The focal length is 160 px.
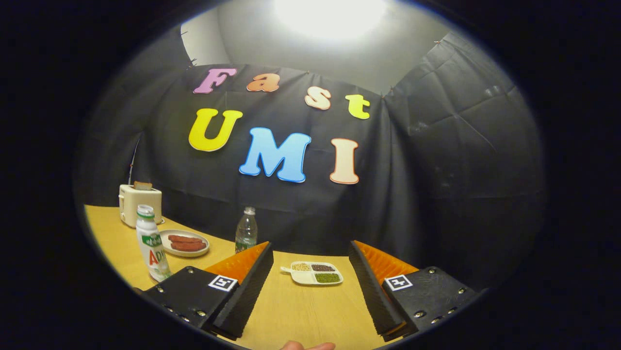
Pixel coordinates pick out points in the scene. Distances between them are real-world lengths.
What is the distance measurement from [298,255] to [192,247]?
1.234 ft

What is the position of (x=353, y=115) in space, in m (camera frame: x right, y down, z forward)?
(0.247, -0.483, 0.928)

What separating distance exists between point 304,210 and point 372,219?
0.36 metres

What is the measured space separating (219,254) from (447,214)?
853 mm

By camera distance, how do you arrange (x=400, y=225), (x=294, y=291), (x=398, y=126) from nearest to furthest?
(x=294, y=291)
(x=400, y=225)
(x=398, y=126)

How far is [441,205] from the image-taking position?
520 mm

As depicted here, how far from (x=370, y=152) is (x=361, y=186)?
242 millimetres

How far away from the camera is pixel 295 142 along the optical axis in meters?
0.83

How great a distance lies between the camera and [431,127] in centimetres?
61.1

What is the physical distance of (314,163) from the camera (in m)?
0.83

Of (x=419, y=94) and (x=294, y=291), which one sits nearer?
(x=294, y=291)

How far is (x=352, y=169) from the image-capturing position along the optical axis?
0.86 meters

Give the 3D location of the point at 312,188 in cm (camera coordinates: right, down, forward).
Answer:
(-1.8, 4.4, 80.8)

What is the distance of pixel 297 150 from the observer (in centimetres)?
82.6

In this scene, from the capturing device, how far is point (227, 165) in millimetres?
729

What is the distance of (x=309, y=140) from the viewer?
0.85m

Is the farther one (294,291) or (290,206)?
(290,206)

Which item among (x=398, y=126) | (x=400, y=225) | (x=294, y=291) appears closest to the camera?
(x=294, y=291)

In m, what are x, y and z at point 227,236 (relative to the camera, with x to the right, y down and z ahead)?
(-0.448, 0.325, 0.676)

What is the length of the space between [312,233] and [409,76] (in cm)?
137.4

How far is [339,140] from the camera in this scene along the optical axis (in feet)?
2.88

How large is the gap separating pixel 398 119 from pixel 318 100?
537 millimetres
